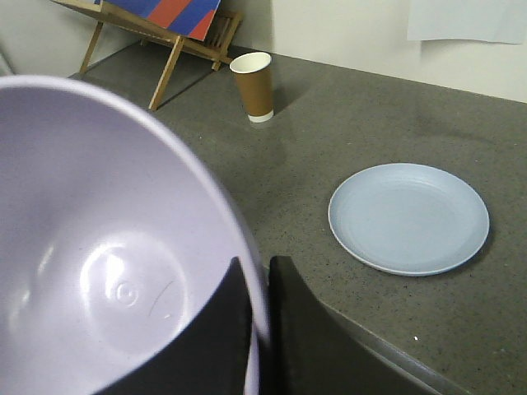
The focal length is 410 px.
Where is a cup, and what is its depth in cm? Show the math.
Location: (251, 67)
Opposite edges: (247, 53), (270, 117)
Apparent size = √((270 - 247)² + (117 - 53)²) = 68 px
Physical size ≈ 14.5 cm
Depth = focal length × physical size / apparent size = 410 × 14.5 / 68 = 87.4 cm
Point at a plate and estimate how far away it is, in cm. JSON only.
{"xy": [407, 218], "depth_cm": 61.9}
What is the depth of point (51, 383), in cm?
15.3
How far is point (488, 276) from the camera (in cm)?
53.1
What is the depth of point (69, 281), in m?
0.167
